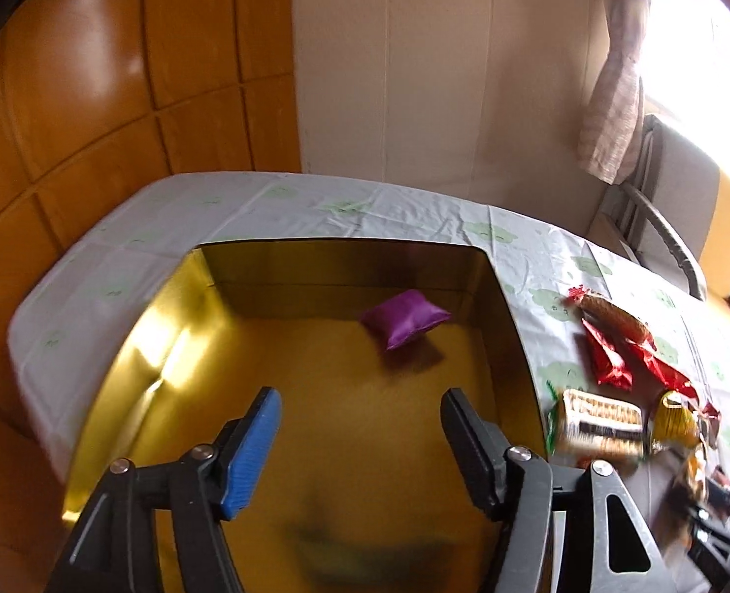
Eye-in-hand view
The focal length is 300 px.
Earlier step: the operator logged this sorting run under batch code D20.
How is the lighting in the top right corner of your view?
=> It is very bright and washed out there, with strong light coming in beside the curtain.
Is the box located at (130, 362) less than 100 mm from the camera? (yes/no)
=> no
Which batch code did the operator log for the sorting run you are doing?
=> Batch code D20.
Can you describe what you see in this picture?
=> Your two gripper fingers are over an open gold container holding a small shiny purple item, with several wrapped snacks beside it on a pale patterned tablecloth, and a curtain and chair in the background.
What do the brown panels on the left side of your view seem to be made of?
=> They look like wood or a glossy wood-like material.
